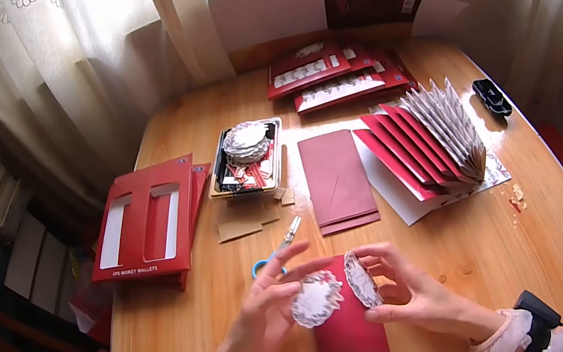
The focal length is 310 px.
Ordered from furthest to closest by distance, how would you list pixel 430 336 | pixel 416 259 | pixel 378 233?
pixel 378 233, pixel 416 259, pixel 430 336

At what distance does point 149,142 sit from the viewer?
0.710 metres

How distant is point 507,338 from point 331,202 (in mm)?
324

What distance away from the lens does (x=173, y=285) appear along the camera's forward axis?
17.62 inches

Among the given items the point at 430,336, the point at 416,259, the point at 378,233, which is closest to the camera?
the point at 430,336

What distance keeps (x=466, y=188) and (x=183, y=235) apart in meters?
0.453

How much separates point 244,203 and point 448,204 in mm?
334

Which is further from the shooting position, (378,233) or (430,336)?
(378,233)

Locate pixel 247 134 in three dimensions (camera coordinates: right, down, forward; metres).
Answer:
(-0.063, -0.077, 0.569)

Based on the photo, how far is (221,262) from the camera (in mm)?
468

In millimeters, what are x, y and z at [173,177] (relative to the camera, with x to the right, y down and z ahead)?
(-193, 2, 533)

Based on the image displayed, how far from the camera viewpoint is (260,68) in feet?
2.615

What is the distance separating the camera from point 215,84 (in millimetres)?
802

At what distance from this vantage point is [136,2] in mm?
597

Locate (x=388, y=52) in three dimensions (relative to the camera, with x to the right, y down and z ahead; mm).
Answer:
(250, -298, 672)

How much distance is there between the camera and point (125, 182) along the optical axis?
55.8 centimetres

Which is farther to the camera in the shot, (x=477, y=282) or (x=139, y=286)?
(x=139, y=286)

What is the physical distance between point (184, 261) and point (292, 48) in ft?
1.911

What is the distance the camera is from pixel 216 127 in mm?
676

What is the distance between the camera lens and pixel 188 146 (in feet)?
2.184

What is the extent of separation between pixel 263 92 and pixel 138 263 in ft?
1.552

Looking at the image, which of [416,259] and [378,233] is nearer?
[416,259]

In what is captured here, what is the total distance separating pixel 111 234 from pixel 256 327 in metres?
0.340
